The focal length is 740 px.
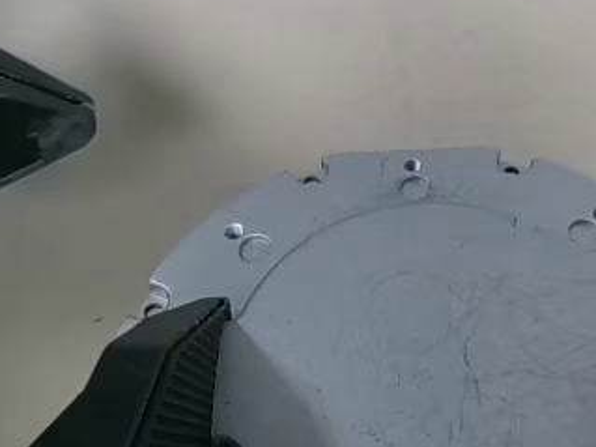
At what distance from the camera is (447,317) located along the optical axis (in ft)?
0.309

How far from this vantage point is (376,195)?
0.364 ft

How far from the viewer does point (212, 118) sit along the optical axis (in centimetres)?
18.5

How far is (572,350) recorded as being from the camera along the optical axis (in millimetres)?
90

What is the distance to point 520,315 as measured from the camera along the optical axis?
9.3cm

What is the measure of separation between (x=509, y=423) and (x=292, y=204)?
4.6cm

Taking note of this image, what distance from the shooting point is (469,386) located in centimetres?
8.8

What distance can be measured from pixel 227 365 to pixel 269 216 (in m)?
0.027

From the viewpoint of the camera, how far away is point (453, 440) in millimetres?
85

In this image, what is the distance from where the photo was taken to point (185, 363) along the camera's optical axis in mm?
82

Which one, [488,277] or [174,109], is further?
[174,109]

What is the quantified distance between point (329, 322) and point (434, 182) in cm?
3.0

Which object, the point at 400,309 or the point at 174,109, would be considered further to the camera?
the point at 174,109

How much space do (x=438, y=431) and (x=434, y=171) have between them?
0.141 feet

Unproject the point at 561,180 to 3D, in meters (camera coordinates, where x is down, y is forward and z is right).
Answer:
(-0.007, 0.110, 0.040)

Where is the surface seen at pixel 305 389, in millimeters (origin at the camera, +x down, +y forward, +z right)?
(20, 91, 1)

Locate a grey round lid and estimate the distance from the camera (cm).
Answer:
[451, 406], 8.7 cm
